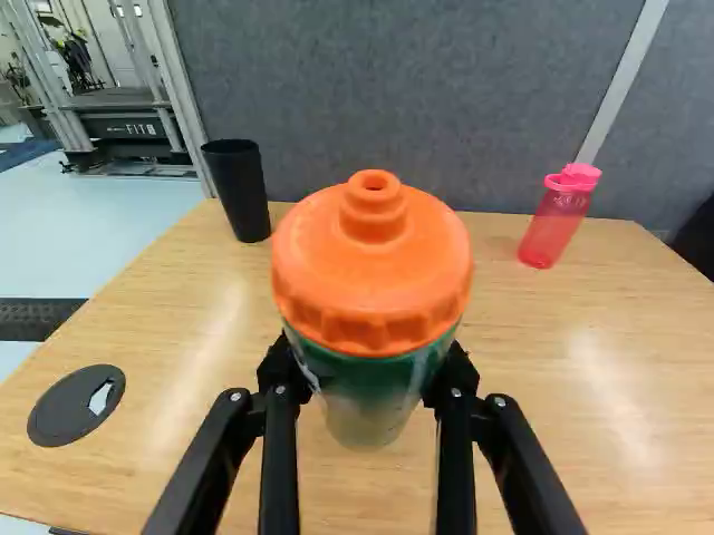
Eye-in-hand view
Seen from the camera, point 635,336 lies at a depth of 0.364 m.
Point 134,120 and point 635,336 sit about 3.142 m from each other.
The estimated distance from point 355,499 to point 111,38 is 7.602 m.
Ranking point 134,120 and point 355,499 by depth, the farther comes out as point 134,120.
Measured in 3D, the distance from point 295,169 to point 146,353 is 0.466 m.
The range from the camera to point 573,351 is 0.342 m.
